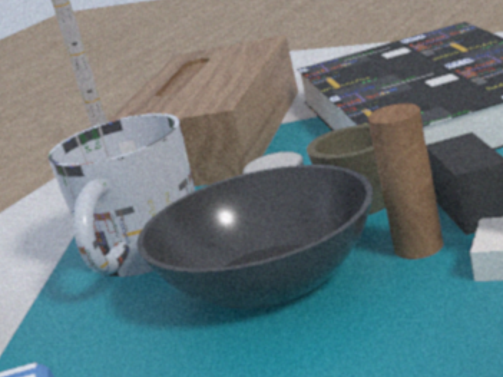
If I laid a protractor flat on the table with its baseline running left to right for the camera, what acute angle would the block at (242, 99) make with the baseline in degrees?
Approx. 77 degrees
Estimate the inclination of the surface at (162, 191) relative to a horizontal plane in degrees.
Approx. 87 degrees
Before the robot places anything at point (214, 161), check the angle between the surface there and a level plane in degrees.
Approx. 90 degrees
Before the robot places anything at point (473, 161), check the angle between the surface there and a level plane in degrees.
Approx. 0 degrees
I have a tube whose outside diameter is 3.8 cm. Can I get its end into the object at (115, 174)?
Yes
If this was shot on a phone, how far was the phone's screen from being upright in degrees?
Approx. 21 degrees
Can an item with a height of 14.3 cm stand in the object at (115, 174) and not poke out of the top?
No
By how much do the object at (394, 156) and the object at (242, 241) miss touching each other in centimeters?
Approx. 0.5 cm
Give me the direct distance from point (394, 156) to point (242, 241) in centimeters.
Approx. 11.0 cm
